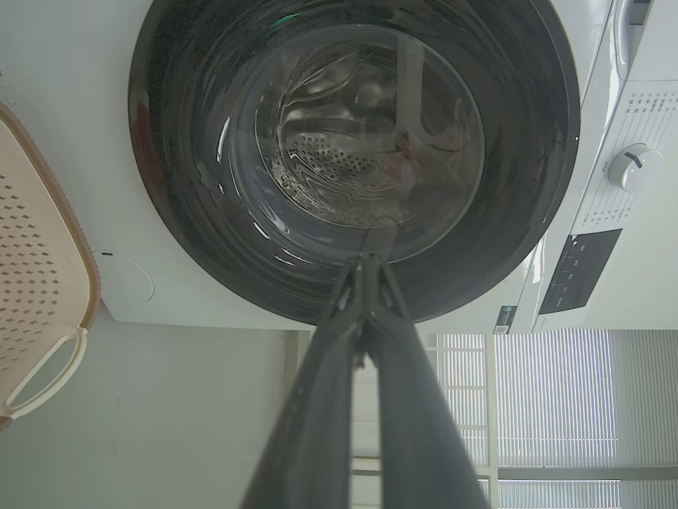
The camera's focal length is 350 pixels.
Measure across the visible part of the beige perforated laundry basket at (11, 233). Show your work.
True size ~ 31.2 cm
Edge pixels: (11, 112), (11, 423)
Size in the image = 423 - 112 = 311 px
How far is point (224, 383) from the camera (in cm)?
112.0
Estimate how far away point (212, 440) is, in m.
1.050
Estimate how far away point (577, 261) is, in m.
0.514
